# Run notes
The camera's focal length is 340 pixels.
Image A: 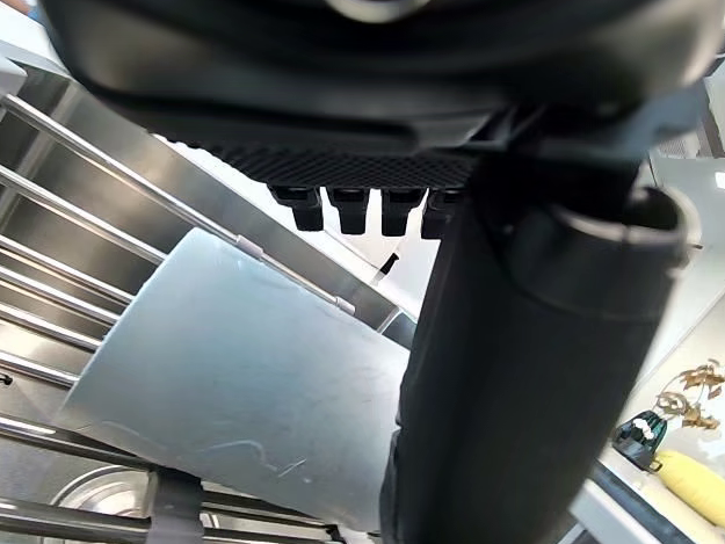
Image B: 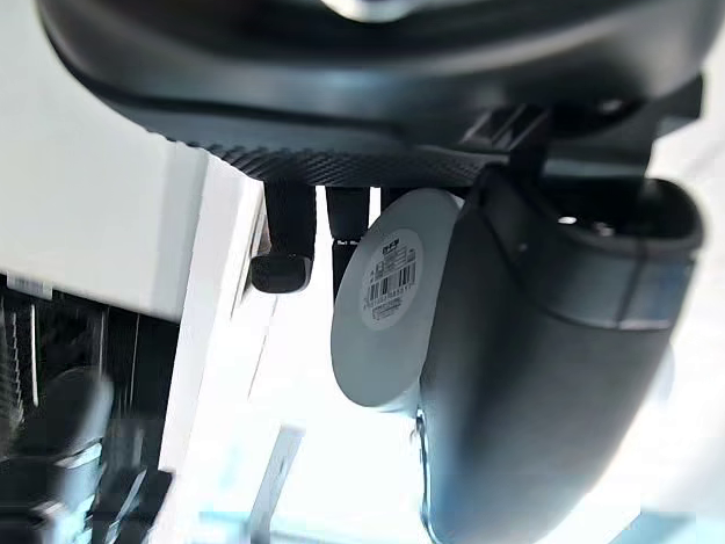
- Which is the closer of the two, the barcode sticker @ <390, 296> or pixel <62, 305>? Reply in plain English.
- Of the barcode sticker @ <390, 296> and pixel <62, 305>, the camera is closer to the barcode sticker @ <390, 296>.
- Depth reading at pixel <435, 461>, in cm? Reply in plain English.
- The camera's distance to pixel <435, 461> comes out to 6.3 centimeters.
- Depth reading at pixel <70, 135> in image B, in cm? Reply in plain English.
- Pixel <70, 135> in image B appears at a camera distance of 41.3 centimeters.
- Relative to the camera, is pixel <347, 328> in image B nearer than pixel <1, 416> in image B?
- Yep
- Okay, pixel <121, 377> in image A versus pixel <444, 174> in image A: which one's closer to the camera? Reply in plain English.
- Between pixel <121, 377> in image A and pixel <444, 174> in image A, the one more in the foreground is pixel <444, 174> in image A.
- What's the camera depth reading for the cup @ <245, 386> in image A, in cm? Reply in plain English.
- The cup @ <245, 386> in image A lies at roughly 11.5 centimeters from the camera.
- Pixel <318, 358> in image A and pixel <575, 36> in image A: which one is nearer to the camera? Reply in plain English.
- Between pixel <318, 358> in image A and pixel <575, 36> in image A, the one closer to the camera is pixel <575, 36> in image A.
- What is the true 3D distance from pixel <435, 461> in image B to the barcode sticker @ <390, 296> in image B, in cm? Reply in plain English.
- Straight-line distance, pixel <435, 461> in image B to the barcode sticker @ <390, 296> in image B: 4.5 centimeters.
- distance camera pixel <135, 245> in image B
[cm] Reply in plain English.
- The camera sees pixel <135, 245> in image B at a depth of 45.9 centimeters.
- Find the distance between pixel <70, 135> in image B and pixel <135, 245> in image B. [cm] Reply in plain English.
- Straight-line distance, pixel <70, 135> in image B to pixel <135, 245> in image B: 13.6 centimeters.
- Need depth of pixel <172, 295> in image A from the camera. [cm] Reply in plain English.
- Pixel <172, 295> in image A lies at roughly 11.0 centimeters from the camera.
